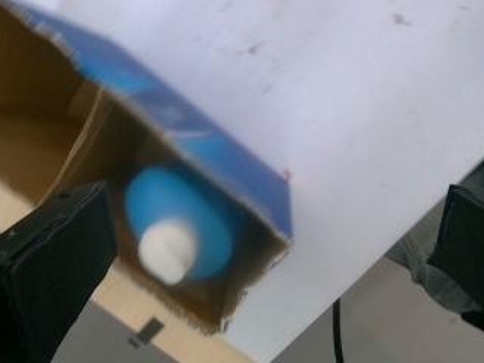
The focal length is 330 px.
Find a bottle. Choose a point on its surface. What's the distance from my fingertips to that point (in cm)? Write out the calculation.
Where the fingertips would meet: at (270, 203), depth: about 11.4 cm
Bottle: at (182, 227), depth: about 18.9 cm
Forward = object depth - fingertip depth = 18.9 - 11.4 = 7.5 cm
Right of the fingertips: about -4.4 cm
Down from the fingertips: about 1.9 cm
Distance = sqrt(forward^2 + right^2 + down^2) = sqrt(7.5^2 + (-4.4)^2 + 1.9^2) = 8.9 cm
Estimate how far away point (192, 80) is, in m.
0.35
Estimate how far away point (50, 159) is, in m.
0.27
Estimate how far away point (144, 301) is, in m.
0.45
